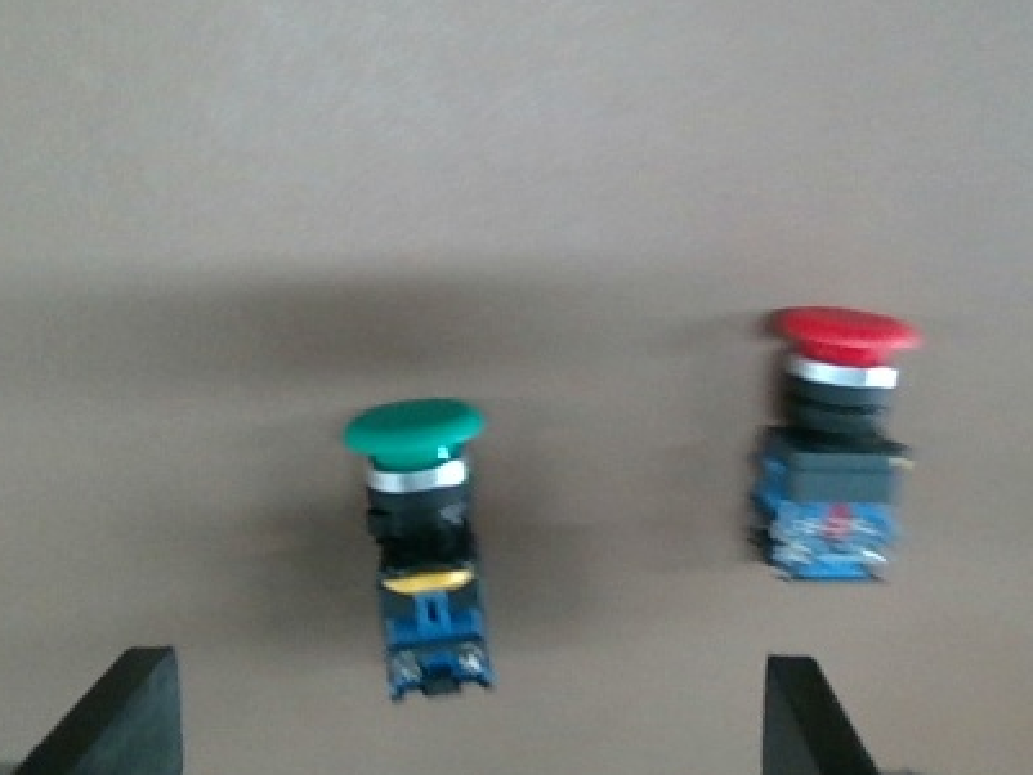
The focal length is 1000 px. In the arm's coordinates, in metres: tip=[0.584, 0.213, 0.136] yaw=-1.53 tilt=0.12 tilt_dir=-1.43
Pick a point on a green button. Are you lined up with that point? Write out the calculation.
Green button: pixel (418, 536)
Spot straight below the gripper: (454, 491)
Gap right in the picture ≈ -0.010 m
Gap up in the picture ≈ -0.013 m
Picture right, in the arm's axes = (cos(yaw), sin(yaw)) = (cos(-1.53), sin(-1.53)) = (0.041, -0.999)
Picture up, in the arm's axes = (-sin(yaw), cos(yaw)) = (0.999, 0.041)
Move = gap right × picture right + gap up × picture up = -0.010 × (0.041, -0.999) + (-0.013) × (0.999, 0.041) = (-0.013, 0.009) m
Target = tip + move = (0.584, 0.213) + (-0.013, 0.009) = (0.571, 0.222) m
Distance to move = √((-0.013)² + 0.009²) = 0.016 m
Lined up (within 0.02 m)? 0.016 < 0.02, so yes
